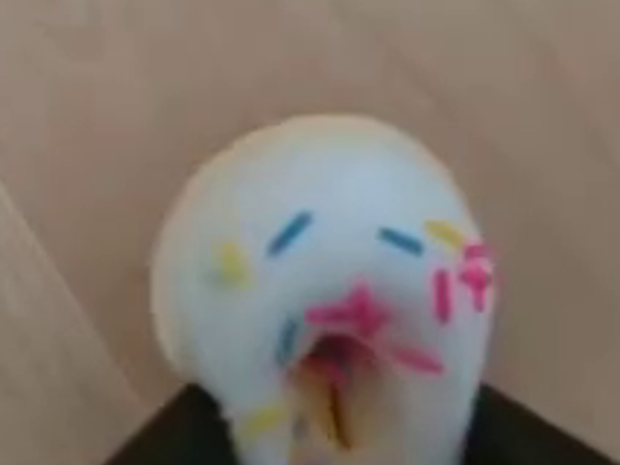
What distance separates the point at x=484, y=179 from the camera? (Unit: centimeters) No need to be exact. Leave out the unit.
11
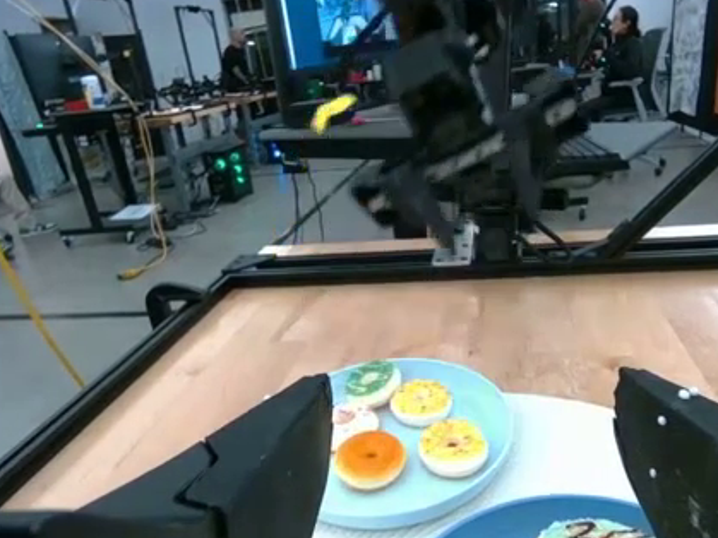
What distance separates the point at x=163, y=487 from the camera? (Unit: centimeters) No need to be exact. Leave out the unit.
6
